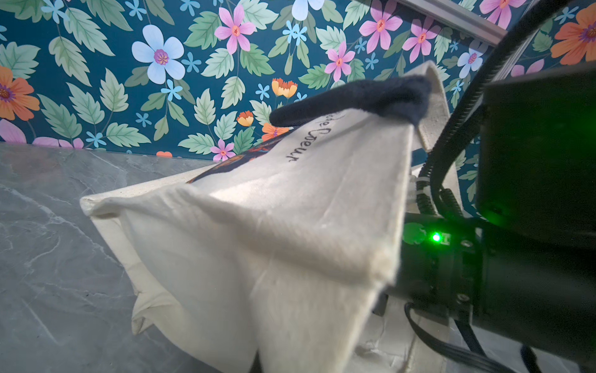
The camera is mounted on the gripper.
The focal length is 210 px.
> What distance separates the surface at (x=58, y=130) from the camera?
Approx. 0.387 m
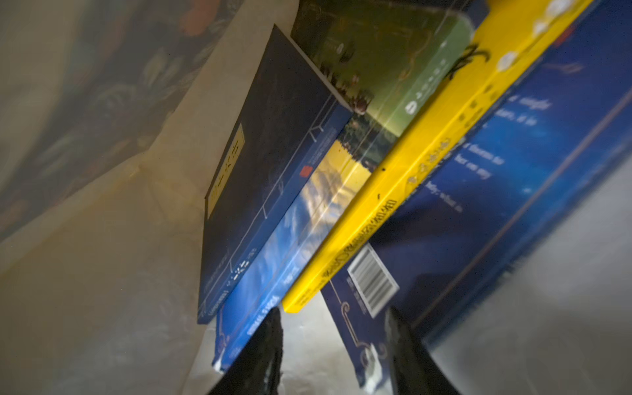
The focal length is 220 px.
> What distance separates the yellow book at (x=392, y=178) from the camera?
Approx. 0.088 m
